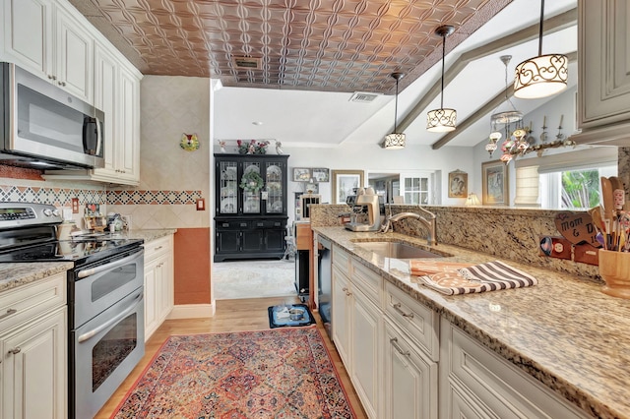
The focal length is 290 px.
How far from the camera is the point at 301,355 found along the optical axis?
7.18 feet

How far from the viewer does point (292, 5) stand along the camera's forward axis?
1.82 metres

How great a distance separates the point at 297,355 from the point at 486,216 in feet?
5.33

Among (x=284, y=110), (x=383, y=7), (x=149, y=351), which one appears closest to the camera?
(x=383, y=7)

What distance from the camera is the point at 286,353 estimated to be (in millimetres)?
2219

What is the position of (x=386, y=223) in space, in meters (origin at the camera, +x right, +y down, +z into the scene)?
(0.60, 0.12, 2.45)

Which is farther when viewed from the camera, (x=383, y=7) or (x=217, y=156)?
(x=217, y=156)

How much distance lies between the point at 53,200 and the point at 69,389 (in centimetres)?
145

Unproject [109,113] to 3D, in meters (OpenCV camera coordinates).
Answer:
(-1.64, -0.77, 2.32)

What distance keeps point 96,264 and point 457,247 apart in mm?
2028

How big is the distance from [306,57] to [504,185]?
5.75 meters

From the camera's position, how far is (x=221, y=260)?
571 centimetres

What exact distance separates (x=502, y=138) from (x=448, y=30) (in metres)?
5.39

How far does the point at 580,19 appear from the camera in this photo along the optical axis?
875 mm

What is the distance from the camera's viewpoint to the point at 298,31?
2098 mm

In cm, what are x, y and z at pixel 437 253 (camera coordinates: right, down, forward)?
(70, 25, 165)

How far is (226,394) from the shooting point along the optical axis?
1765mm

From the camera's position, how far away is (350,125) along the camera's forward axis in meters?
5.29

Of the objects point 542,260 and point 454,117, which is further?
point 454,117

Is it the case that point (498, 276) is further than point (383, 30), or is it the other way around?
point (383, 30)

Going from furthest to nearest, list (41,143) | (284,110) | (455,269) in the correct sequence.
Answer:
(284,110) > (41,143) > (455,269)

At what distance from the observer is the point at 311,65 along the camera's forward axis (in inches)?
103

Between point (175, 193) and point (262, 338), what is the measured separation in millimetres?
1669
